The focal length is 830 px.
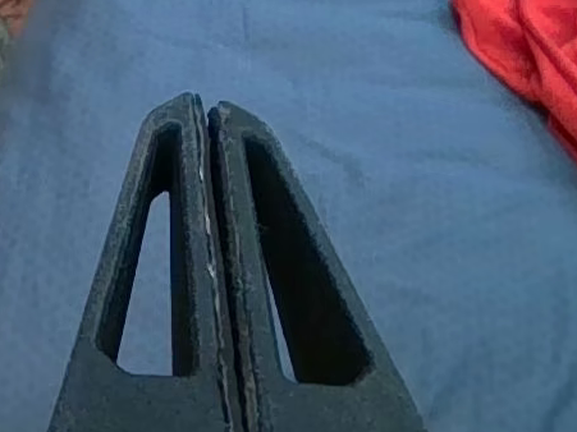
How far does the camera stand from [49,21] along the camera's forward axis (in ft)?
1.666

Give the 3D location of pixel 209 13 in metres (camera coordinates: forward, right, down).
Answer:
(0.519, -0.051, -0.128)

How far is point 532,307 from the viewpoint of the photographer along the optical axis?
1.437 ft

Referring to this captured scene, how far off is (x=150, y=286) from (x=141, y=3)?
0.205m

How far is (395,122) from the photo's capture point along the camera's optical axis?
1.629ft

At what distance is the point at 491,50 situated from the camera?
54.9cm

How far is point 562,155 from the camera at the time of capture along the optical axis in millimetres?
502

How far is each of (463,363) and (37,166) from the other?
0.751 ft

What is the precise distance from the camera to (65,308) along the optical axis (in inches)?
15.15

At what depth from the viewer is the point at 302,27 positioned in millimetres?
533

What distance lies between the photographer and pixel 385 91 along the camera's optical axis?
0.511 meters

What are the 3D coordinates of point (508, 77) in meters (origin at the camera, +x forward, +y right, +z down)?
(0.537, 0.130, -0.086)

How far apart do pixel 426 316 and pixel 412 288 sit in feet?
0.050

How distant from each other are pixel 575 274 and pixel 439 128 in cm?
10.8

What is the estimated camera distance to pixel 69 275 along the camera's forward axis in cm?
39.1

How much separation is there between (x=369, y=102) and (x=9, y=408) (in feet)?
0.870

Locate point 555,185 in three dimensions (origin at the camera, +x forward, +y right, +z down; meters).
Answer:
(0.486, 0.140, -0.017)
